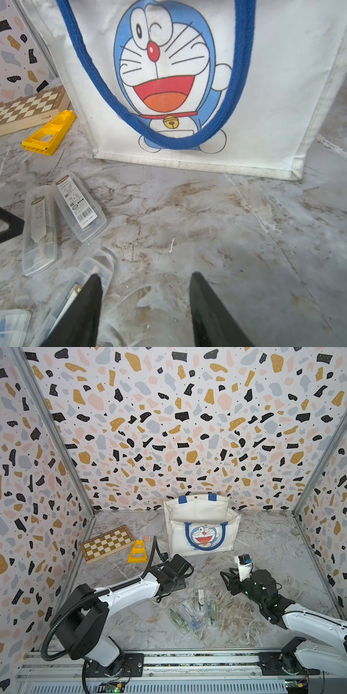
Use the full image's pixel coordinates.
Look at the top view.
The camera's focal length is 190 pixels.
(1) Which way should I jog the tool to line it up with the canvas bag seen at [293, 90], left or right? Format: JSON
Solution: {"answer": "right"}
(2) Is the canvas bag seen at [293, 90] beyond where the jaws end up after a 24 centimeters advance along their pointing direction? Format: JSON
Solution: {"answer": false}
